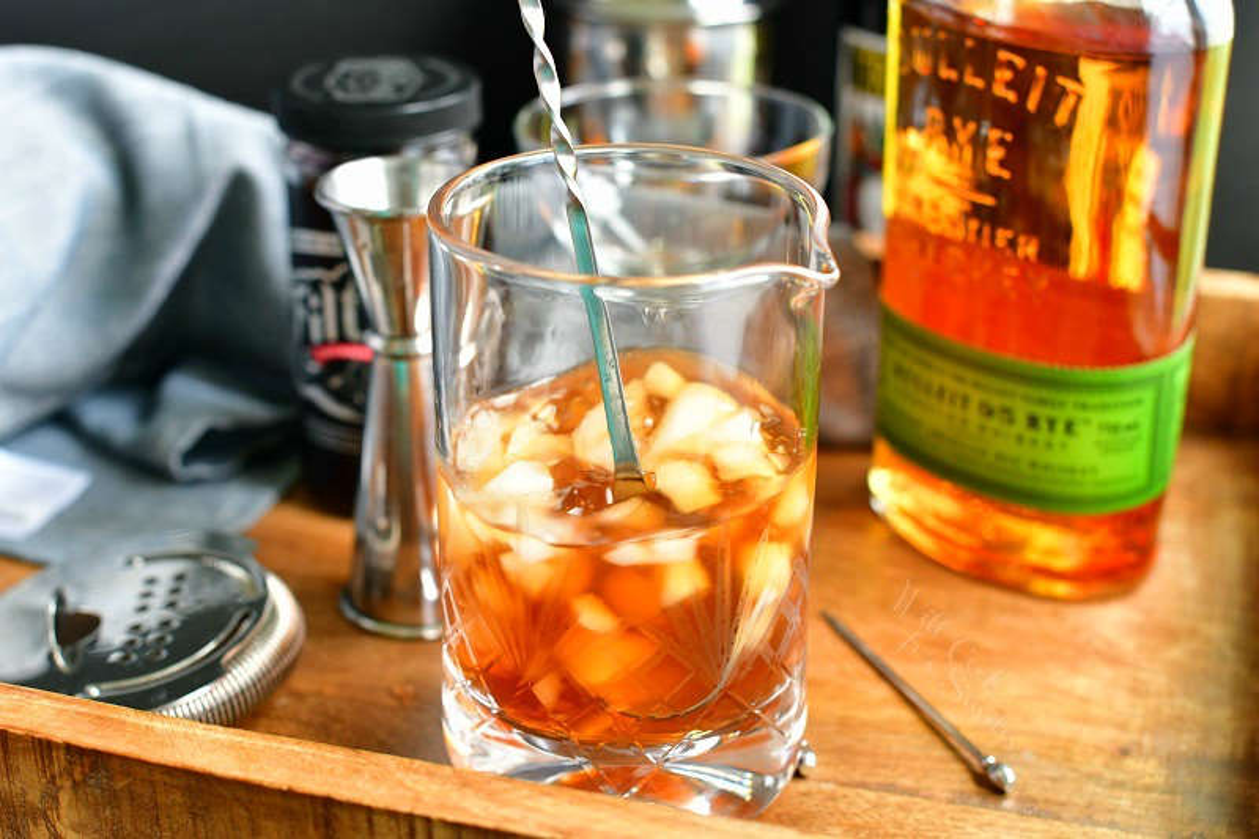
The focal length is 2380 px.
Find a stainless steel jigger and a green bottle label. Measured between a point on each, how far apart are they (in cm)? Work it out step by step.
Stainless steel jigger: pixel (391, 392), depth ≈ 64.6 cm
Green bottle label: pixel (1031, 422), depth ≈ 65.8 cm
Gap in the image plane ≈ 17.6 cm
Depth gap = 65.8 - 64.6 = 1.2 cm
Distance = sqrt(gap in the image plane^2 + depth gap^2) = sqrt(17.6^2 + 1.2^2) = 17.6 cm
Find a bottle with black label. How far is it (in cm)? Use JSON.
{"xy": [320, 263], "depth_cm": 69.3}
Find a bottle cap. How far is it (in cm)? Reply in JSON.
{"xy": [378, 101], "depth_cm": 67.2}
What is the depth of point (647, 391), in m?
0.561
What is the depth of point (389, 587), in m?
0.649
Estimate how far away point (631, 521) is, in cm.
53.9
